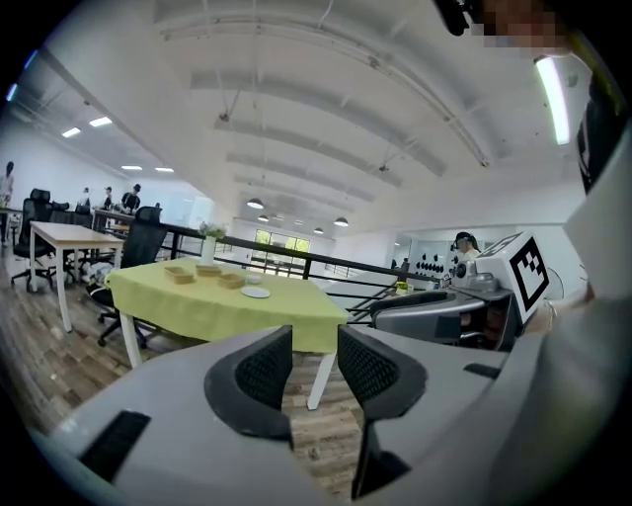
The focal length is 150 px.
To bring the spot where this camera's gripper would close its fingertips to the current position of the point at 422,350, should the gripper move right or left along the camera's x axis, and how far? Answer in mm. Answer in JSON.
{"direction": "right", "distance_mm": 39}

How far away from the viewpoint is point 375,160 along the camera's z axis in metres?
3.609

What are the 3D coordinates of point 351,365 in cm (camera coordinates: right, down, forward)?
(2.2, 7.3, 8.2)

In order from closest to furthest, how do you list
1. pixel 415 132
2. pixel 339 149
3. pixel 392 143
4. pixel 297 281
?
pixel 297 281, pixel 415 132, pixel 392 143, pixel 339 149

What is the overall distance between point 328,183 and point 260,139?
2.630 meters

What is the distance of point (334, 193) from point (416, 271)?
456.0cm

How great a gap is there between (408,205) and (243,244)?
195.94 inches

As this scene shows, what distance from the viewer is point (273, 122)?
2.825 meters

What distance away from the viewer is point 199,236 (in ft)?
4.107

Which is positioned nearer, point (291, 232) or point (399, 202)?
point (399, 202)

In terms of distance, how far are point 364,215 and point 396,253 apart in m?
2.045

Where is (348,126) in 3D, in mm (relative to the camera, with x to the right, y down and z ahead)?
(675, -2756, 2633)

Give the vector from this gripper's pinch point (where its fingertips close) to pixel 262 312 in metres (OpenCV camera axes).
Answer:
(-0.239, 0.201, 0.472)

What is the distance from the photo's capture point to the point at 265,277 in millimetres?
1175

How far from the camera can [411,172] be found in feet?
11.590

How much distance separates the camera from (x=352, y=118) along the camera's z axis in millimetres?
2261

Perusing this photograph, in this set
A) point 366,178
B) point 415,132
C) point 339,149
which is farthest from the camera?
point 366,178

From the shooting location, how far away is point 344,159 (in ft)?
12.426

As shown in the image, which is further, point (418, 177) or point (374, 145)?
point (418, 177)

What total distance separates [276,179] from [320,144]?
2.270 m

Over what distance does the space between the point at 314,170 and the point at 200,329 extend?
509.0 centimetres

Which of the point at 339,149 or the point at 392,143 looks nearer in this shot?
the point at 392,143

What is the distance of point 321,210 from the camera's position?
259.01 inches

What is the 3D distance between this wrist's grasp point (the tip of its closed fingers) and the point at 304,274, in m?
1.507

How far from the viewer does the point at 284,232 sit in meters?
6.876

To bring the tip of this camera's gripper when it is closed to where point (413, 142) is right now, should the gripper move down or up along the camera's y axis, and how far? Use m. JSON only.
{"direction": "up", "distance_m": 2.440}

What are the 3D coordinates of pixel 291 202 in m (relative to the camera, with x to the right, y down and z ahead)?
(-1.084, -2.173, 6.168)
